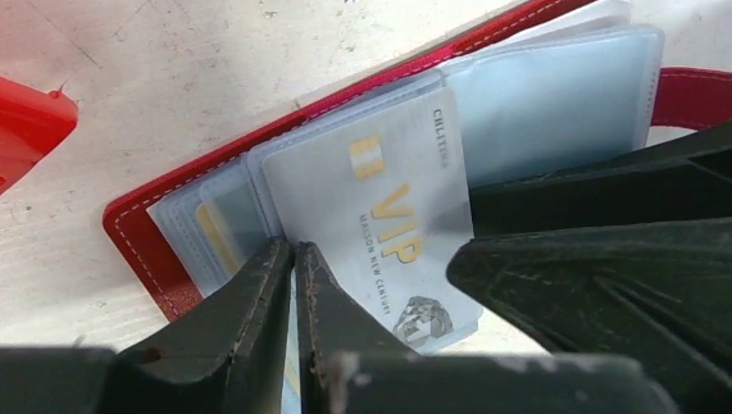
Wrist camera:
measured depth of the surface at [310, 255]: 12.7 centimetres
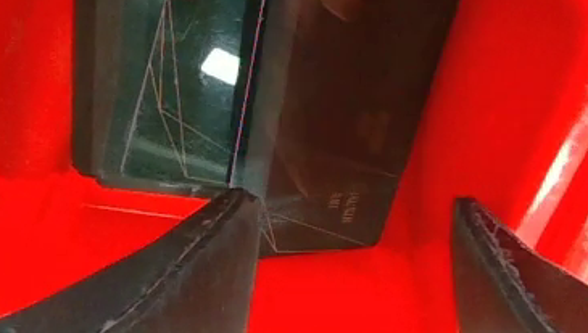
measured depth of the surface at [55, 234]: 20.9 centimetres
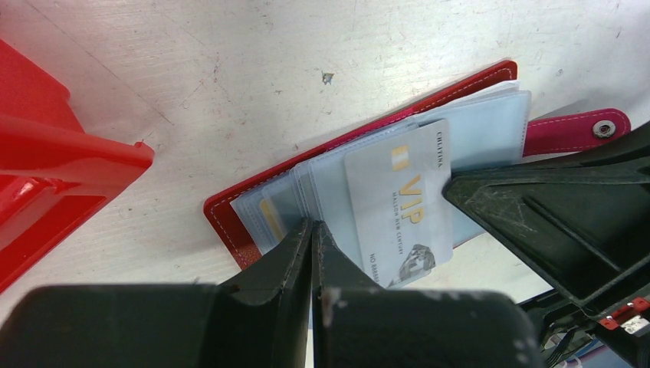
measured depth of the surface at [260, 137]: 13.4 centimetres
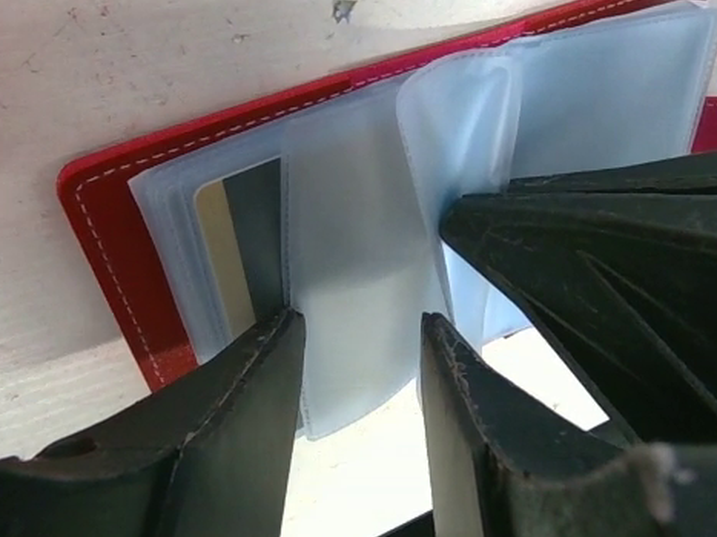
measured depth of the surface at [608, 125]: 16.7 centimetres
